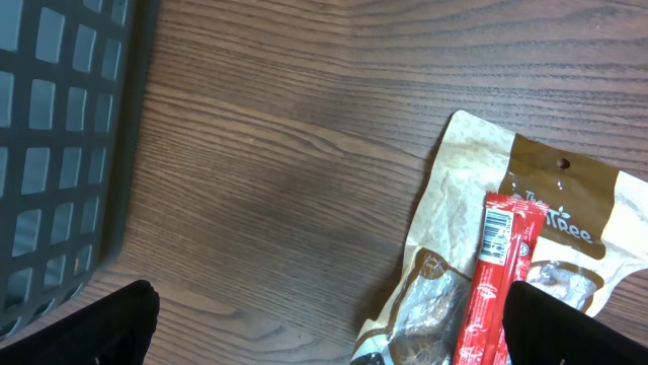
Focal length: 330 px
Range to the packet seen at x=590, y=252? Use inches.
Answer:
8.0 in
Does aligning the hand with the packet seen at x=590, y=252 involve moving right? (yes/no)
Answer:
yes
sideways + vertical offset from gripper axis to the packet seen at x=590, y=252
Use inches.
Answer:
6.6 in to the right; 2.2 in down
